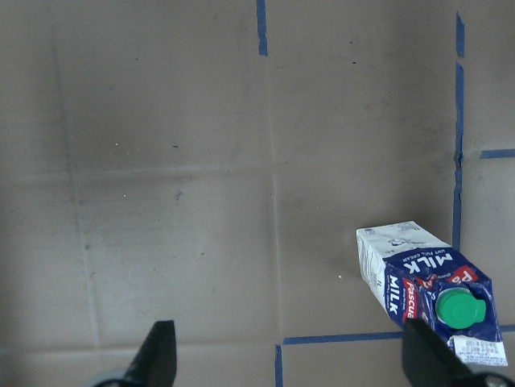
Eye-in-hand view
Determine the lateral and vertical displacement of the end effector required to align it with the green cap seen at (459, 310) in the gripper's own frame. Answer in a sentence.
To line the gripper up with the green cap seen at (459, 310) in its own frame, it should move 145 millimetres right and 47 millimetres down.
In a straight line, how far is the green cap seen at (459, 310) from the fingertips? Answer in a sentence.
Measured from the fingertips, the green cap seen at (459, 310) is 202 millimetres away.
